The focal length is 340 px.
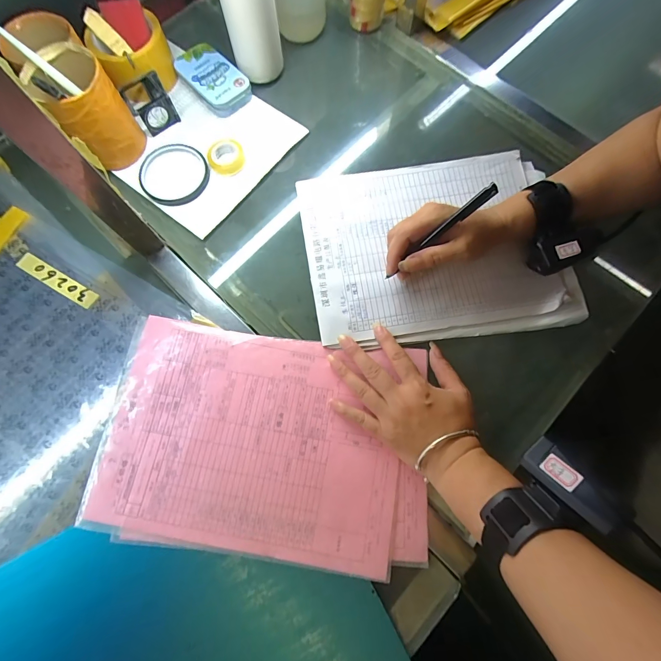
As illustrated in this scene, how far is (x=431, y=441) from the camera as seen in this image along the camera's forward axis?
1.053ft

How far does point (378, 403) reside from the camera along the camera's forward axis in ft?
1.14

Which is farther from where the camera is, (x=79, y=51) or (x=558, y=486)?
(x=79, y=51)

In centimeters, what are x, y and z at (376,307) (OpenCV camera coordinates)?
(5.2, -2.7, 39.2)

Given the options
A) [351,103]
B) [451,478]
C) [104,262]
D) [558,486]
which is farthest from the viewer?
[351,103]

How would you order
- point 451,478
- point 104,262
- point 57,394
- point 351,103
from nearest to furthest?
point 451,478
point 57,394
point 104,262
point 351,103

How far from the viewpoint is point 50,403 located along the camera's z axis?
36.1 cm

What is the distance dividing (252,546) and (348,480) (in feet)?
0.36

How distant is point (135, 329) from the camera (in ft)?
1.25

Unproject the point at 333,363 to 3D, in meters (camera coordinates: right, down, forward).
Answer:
(0.003, 0.037, 0.376)

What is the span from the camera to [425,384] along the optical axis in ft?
1.11

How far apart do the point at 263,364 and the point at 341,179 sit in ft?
0.82

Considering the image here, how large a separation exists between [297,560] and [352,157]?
749mm

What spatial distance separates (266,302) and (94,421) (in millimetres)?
218

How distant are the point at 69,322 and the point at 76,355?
1.63 inches

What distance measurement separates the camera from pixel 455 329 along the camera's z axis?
38.5 cm

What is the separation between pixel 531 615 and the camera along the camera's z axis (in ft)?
0.72

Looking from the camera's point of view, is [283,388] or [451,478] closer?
[451,478]

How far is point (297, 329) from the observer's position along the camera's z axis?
40.2 cm

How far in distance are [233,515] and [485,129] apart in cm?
57.9

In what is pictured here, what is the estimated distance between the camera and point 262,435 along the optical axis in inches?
13.95

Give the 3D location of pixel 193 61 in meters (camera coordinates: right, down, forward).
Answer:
(-0.189, -0.369, 0.470)

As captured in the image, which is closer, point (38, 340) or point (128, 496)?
point (128, 496)
